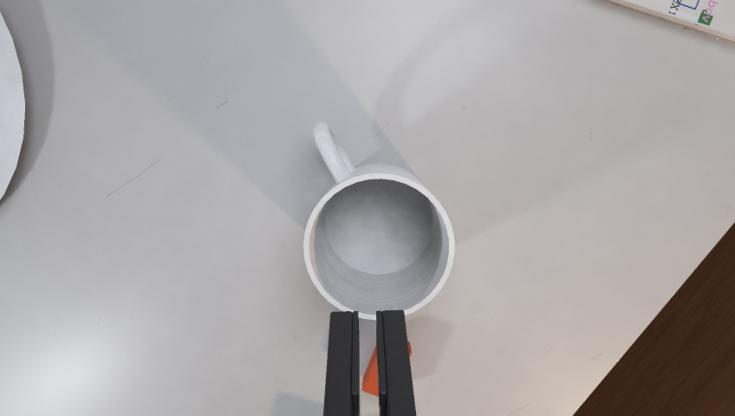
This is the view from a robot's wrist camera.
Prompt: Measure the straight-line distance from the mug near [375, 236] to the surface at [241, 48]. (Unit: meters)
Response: 0.159 m

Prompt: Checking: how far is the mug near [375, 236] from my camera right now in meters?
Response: 0.323 m

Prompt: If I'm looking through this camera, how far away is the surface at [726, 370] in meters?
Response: 0.568 m

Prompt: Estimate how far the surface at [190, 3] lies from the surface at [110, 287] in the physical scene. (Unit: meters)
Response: 0.213 m

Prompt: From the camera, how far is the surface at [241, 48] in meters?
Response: 0.308 m

